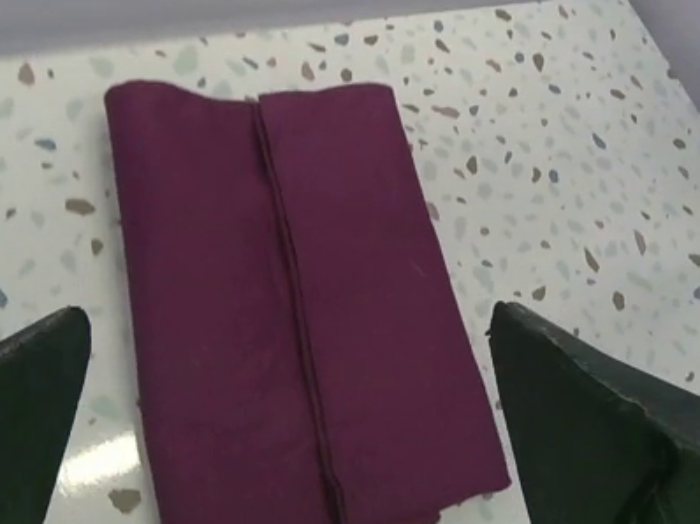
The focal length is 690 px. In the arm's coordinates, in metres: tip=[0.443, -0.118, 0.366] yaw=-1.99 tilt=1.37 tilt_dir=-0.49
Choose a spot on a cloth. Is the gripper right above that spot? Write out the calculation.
Cloth: at (319, 412)
Where the gripper would land: (133, 490)
Offset right in the image ~ 0.116 m
Offset up in the image ~ 0.052 m
Image right, in the arm's axes = (cos(yaw), sin(yaw)) = (cos(-1.99), sin(-1.99)) = (-0.407, -0.913)
Image up, in the arm's axes = (-sin(yaw), cos(yaw)) = (0.913, -0.407)
Move = offset right * image right + offset up * image up = 0.116 * (-0.407, -0.913) + 0.052 * (0.913, -0.407) = (0.000, -0.127) m
Goal = tip + move = (0.443, -0.118) + (0.000, -0.127) = (0.443, -0.245) m
Length of the move = sqrt(0.000**2 + (-0.127)**2) = 0.127 m
Lined up (within 0.02 m)? 0.127 >= 0.02, so no
